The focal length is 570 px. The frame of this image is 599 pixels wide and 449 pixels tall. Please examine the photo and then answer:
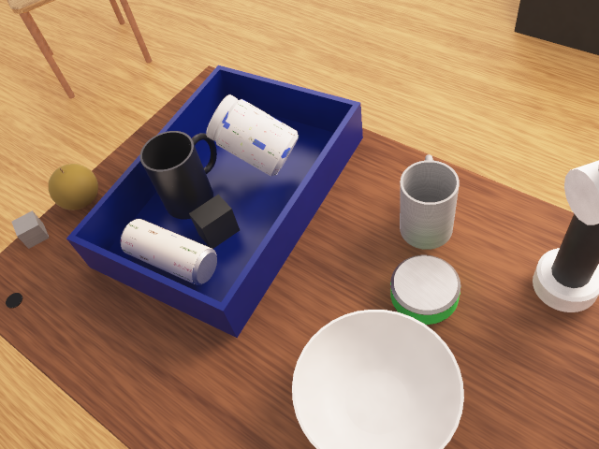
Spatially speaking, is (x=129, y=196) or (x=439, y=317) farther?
(x=129, y=196)

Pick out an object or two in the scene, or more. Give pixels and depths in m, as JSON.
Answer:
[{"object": "bowl", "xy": [377, 384], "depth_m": 0.674}, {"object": "can", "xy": [425, 289], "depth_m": 0.703}, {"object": "jar", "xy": [252, 135], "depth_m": 0.793}]

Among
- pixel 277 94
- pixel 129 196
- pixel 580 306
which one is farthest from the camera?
pixel 277 94

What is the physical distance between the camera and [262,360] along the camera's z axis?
2.345ft

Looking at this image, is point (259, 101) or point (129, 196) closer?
point (129, 196)

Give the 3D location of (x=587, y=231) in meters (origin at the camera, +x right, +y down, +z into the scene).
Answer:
(0.297, 0.007, 0.594)

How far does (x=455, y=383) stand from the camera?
0.624 m

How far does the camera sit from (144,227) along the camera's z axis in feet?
2.606

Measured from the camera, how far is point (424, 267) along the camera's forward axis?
2.368 feet

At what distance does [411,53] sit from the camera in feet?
7.960

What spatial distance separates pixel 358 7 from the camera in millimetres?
2665

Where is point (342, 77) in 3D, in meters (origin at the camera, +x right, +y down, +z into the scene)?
(0.177, -0.616, 2.398)

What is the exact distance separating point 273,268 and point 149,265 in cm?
18.8

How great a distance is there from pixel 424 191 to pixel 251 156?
0.802 ft

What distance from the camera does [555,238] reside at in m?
0.760

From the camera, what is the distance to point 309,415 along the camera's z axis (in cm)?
63.7

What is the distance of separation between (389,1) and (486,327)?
2287mm

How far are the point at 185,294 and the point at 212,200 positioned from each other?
16.0 centimetres
